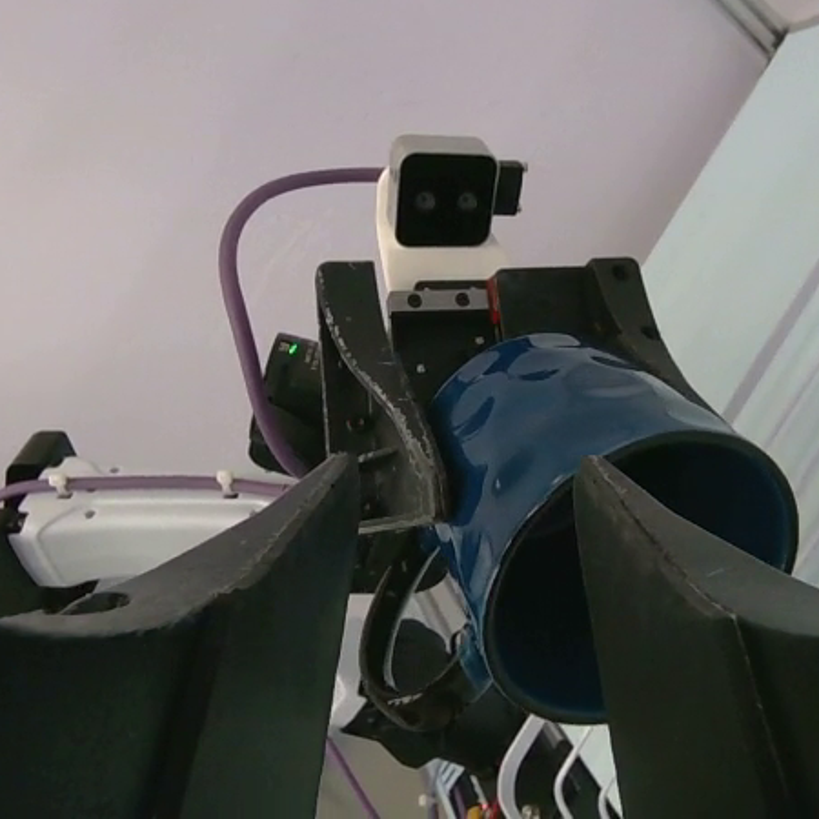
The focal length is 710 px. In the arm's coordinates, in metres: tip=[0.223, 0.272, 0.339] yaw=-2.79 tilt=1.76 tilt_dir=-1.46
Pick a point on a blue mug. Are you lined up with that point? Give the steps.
Blue mug: at (543, 401)
Where the gripper would land if it went straight down: (530, 505)
Offset right in the picture ≈ 0.006 m
Offset up in the picture ≈ 0.035 m
Picture right, in the arm's axes = (cos(yaw), sin(yaw)) = (cos(-2.79), sin(-2.79)) = (-0.939, -0.344)
Picture up, in the arm's axes = (-sin(yaw), cos(yaw)) = (0.344, -0.939)
Move = offset right · picture right + offset up · picture up = 0.006 · (-0.939, -0.344) + 0.035 · (0.344, -0.939) = (0.006, -0.035) m
Goal = tip + move = (0.223, 0.272) + (0.006, -0.035) = (0.229, 0.237) m
Length of the move = √(0.006² + (-0.035)²) = 0.036 m
Lined up (within 0.02 m)? 0.036 ≥ 0.02, so no
